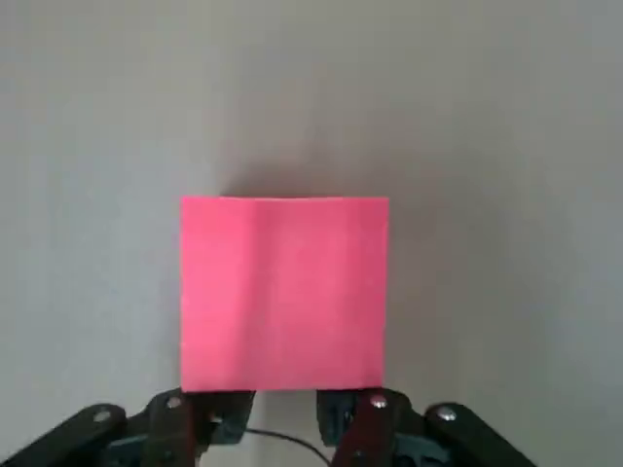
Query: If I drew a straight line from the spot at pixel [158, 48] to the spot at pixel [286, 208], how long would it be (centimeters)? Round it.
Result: I'd say 10 cm.
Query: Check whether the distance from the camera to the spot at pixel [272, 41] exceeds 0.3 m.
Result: no
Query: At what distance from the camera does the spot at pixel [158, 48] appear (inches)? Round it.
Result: Roughly 6 in from the viewpoint.
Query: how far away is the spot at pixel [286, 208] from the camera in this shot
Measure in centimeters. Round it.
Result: It's 11 cm away.
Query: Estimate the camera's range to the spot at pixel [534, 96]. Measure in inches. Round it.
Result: 7 in or so.
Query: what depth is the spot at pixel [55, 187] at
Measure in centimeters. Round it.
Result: Depth: 15 cm.
